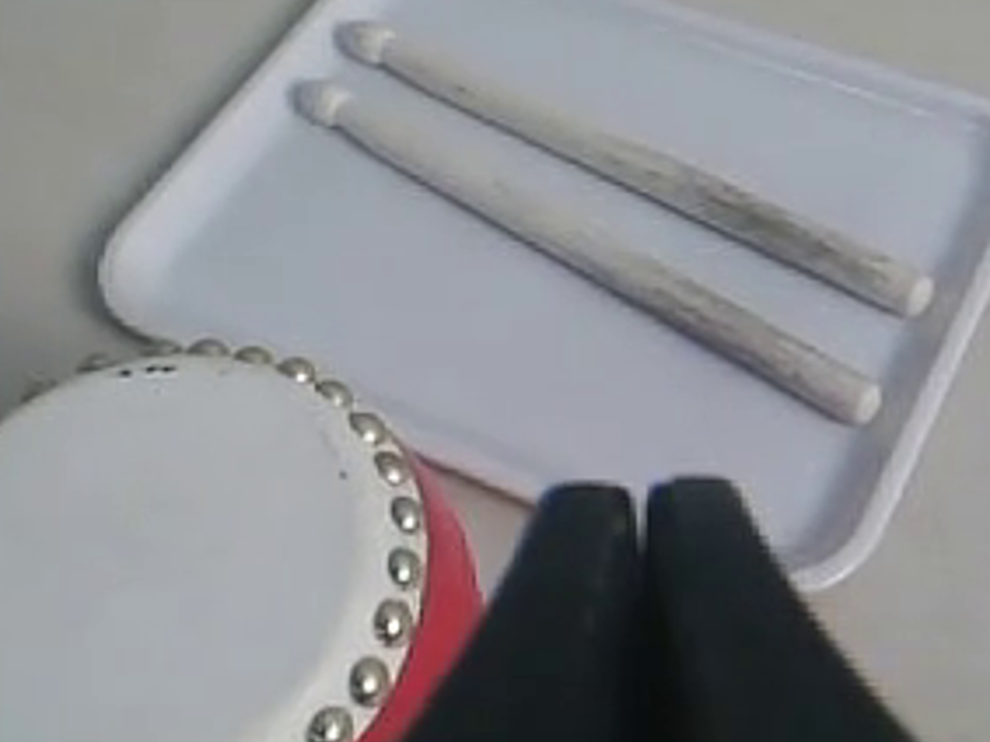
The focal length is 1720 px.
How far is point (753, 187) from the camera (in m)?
0.572
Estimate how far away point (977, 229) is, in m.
0.554
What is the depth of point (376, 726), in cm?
36.2
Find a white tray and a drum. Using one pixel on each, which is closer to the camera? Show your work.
White tray: at (274, 236), depth ≈ 57.3 cm
Drum: at (180, 600), depth ≈ 37.1 cm
Compare the depths: 37.1 < 57.3
Closer: drum
